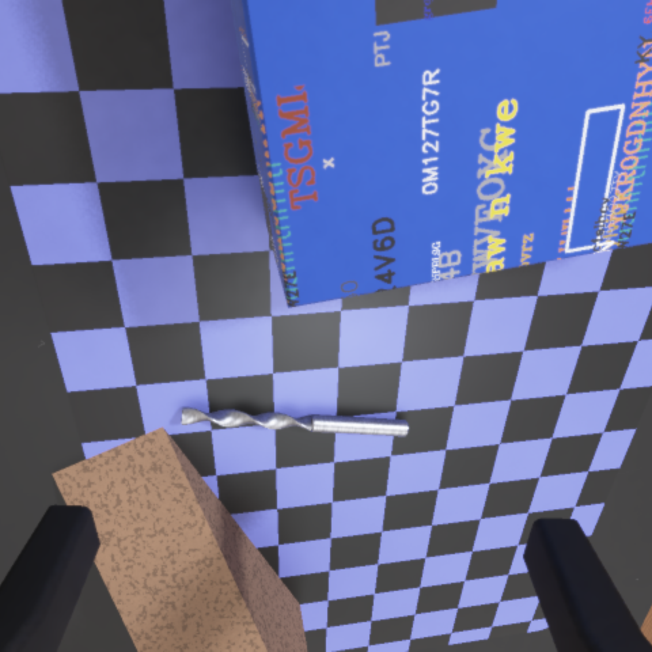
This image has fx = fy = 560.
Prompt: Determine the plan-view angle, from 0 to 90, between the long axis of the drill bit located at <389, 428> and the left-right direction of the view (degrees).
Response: 13 deg.

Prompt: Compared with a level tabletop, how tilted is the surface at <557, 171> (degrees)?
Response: 0 deg.

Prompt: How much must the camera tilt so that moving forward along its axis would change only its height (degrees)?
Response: 34 deg.

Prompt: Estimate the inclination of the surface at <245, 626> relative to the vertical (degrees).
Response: 61 deg.

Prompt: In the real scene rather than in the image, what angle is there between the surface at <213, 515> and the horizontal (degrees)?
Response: 90 deg.

